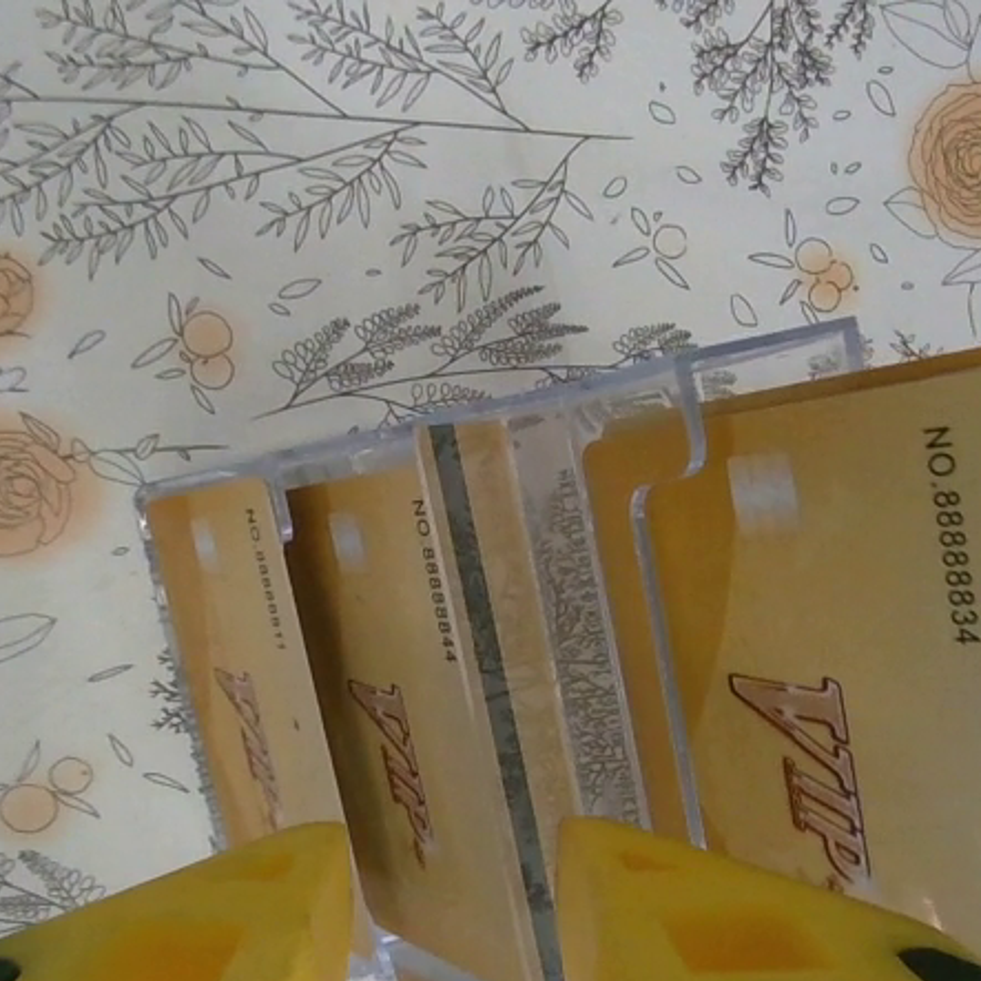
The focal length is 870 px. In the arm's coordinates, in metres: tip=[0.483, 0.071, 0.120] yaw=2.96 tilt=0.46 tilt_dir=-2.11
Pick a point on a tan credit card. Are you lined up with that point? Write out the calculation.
Tan credit card: pixel (860, 570)
Going straight down, the gripper lands at: (400, 746)
Gap right in the picture ≈ 0.049 m
Gap up in the picture ≈ 0.030 m
Picture right, in the arm's axes = (cos(yaw), sin(yaw)) = (cos(2.96), sin(2.96)) = (-0.984, 0.181)
Picture up, in the arm's axes = (-sin(yaw), cos(yaw)) = (-0.181, -0.984)
Move = gap right * picture right + gap up * picture up = 0.049 * (-0.984, 0.181) + 0.030 * (-0.181, -0.984) = (-0.054, -0.021) m
Goal = tip + move = (0.483, 0.071) + (-0.054, -0.021) = (0.429, 0.050) m
Distance to move = sqrt((-0.054)^2 + (-0.021)^2) = 0.058 m
Lined up (within 0.02 m)? 0.058 >= 0.02, so no
